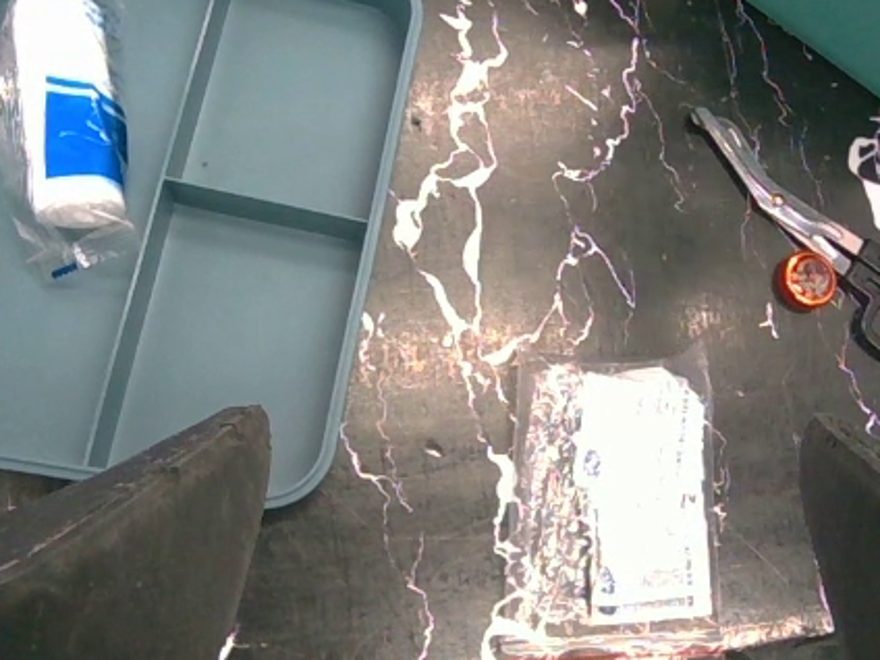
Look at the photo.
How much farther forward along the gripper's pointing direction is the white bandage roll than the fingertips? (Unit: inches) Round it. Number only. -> 7
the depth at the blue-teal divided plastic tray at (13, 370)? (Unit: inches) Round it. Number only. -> 12
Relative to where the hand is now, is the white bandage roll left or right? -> left
